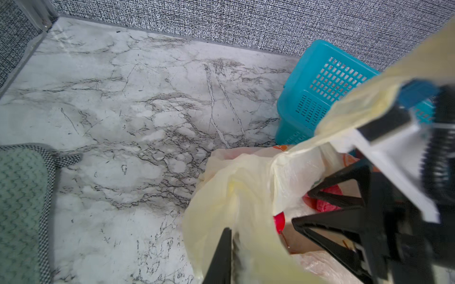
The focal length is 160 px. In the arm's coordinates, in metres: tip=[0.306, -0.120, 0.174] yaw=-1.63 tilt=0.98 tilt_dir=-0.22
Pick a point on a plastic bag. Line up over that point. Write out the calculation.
Plastic bag: pixel (318, 262)
Going straight down, the gripper lands at: (232, 234)
Error right in the picture ≈ 0.136 m
Error up in the picture ≈ -0.030 m
Picture right, in the arm's axes = (cos(yaw), sin(yaw)) = (cos(-1.63), sin(-1.63)) = (-0.059, -0.998)
Picture up, in the arm's axes = (-sin(yaw), cos(yaw)) = (0.998, -0.059)
Move = error right × picture right + error up × picture up = 0.136 × (-0.059, -0.998) + (-0.030) × (0.998, -0.059) = (-0.038, -0.134) m
New position = tip + move = (0.306, -0.120) + (-0.038, -0.134) = (0.268, -0.254) m
Length of the move = √((-0.038)² + (-0.134)²) = 0.139 m
Lined up before the move (within 0.02 m)? 0.139 ≥ 0.02, so no
